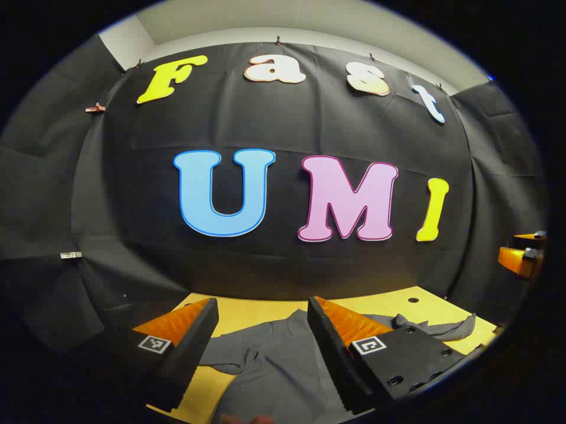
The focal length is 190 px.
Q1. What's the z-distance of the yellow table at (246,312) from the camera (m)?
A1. 0.604 m.

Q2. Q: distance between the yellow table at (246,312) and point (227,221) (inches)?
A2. 15.8 in.

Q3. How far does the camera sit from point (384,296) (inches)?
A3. 26.8 in.

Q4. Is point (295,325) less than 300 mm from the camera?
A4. No.

